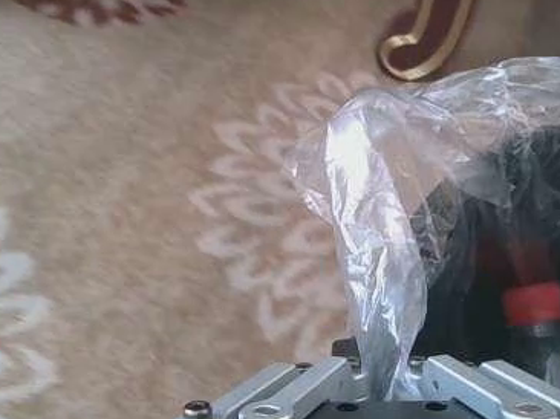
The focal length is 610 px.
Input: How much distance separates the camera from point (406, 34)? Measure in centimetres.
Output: 70.2 centimetres
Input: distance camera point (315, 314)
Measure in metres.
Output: 0.515 metres
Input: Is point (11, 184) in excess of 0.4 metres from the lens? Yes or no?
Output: yes
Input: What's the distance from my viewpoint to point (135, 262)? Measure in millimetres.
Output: 528 millimetres
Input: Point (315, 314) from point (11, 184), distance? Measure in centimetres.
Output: 29.5 centimetres
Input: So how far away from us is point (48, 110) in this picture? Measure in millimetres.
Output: 629 millimetres
